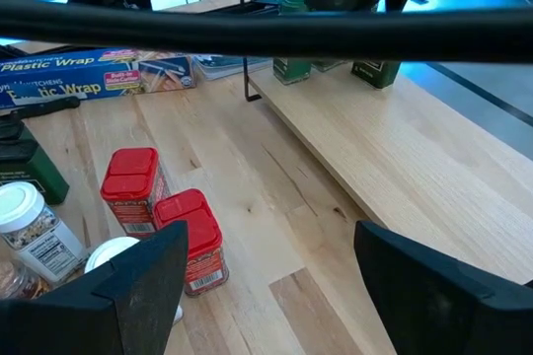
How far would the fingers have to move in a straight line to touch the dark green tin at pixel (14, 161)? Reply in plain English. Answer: The distance from the fingertips to the dark green tin at pixel (14, 161) is 33.7 centimeters.
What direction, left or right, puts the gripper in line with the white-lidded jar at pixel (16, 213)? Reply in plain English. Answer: For alignment with the white-lidded jar at pixel (16, 213), the direction of travel is left.
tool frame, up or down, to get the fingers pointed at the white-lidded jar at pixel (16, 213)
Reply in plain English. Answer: To aim directly at the white-lidded jar at pixel (16, 213), the end effector must shift, in its own frame, down.
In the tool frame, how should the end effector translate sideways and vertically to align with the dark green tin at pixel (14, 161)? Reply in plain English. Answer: The in-plane displacement from the gripper axis to the dark green tin at pixel (14, 161) amounts to 25.1 centimeters to the left and 4.3 centimeters down.
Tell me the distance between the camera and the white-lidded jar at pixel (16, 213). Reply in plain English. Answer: From the viewpoint of this photo, the white-lidded jar at pixel (16, 213) is 25.2 centimeters away.
